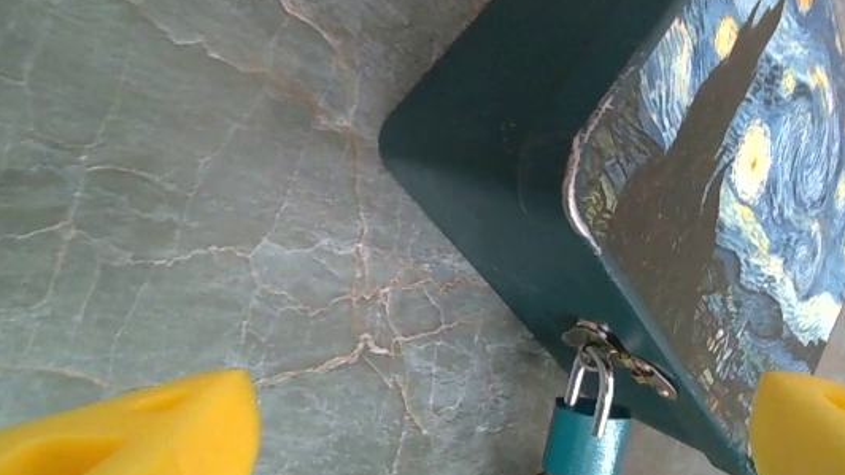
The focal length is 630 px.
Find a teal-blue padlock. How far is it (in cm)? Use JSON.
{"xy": [590, 429], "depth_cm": 19.7}
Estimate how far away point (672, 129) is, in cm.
14.7
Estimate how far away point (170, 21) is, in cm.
13.9
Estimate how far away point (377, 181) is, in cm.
18.2
